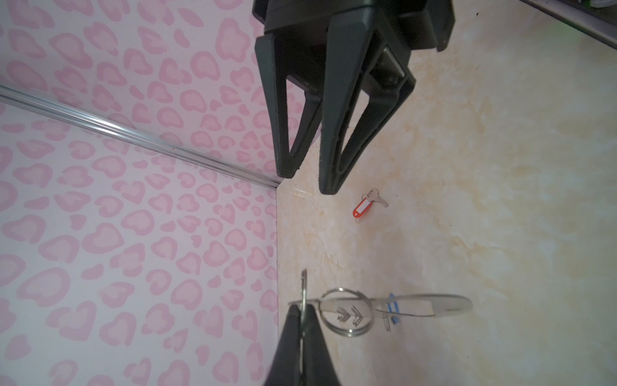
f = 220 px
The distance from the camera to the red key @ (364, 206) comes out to seventeen inches.
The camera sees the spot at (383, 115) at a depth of five inches.
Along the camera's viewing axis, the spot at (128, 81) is twenty-two inches out.
